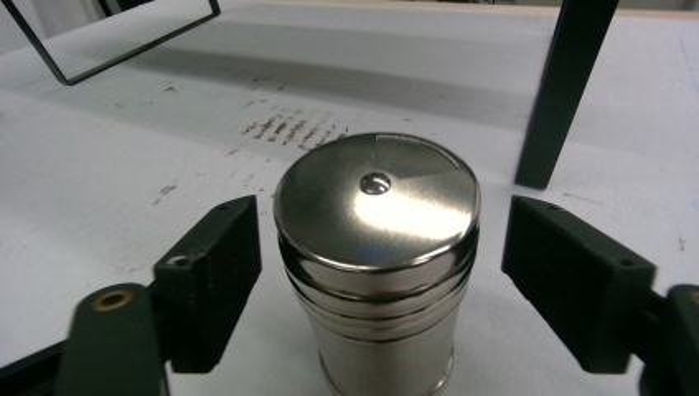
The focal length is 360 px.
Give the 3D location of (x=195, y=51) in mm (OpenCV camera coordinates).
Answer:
(-159, -150, 368)

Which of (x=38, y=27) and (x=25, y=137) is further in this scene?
(x=38, y=27)

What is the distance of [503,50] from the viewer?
29.5cm

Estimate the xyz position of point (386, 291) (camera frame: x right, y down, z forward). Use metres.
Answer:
(0.007, 0.017, 0.063)

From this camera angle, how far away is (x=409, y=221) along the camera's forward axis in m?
0.07

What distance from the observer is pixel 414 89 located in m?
0.26

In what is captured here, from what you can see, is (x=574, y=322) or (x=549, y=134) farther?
(x=549, y=134)

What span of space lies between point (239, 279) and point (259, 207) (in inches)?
4.22

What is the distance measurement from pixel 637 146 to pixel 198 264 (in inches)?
8.85

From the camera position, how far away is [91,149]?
0.810 ft

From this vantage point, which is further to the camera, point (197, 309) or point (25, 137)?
point (25, 137)

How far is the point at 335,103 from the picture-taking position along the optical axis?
0.844 ft

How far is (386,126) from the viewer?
229 millimetres

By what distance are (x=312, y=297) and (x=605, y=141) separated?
0.661 ft

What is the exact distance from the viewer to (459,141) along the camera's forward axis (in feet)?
0.69

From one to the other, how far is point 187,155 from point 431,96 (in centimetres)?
16.8

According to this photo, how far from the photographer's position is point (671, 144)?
18.9cm

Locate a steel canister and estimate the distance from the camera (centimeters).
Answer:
(378, 264), 6.2 centimeters
